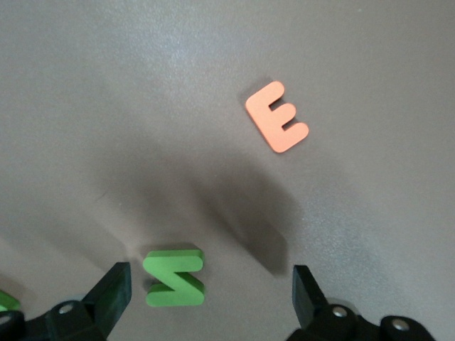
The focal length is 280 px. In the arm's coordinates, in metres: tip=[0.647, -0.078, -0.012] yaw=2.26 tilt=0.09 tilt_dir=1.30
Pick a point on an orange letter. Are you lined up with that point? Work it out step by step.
Orange letter: pixel (269, 121)
Going straight down, the gripper lands at: (212, 277)
Error right in the picture ≈ 0.031 m
Error up in the picture ≈ 0.091 m
Picture right, in the arm's axes = (cos(yaw), sin(yaw)) = (cos(2.26), sin(2.26)) = (-0.636, 0.772)
Picture up, in the arm's axes = (-sin(yaw), cos(yaw)) = (-0.772, -0.636)
Move = error right × picture right + error up × picture up = 0.031 × (-0.636, 0.772) + 0.091 × (-0.772, -0.636) = (-0.090, -0.034) m
Target = tip + move = (0.647, -0.078) + (-0.090, -0.034) = (0.557, -0.112) m
Length of the move = √((-0.090)² + (-0.034)²) = 0.096 m
Lined up (within 0.02 m)? 0.096 ≥ 0.02, so no
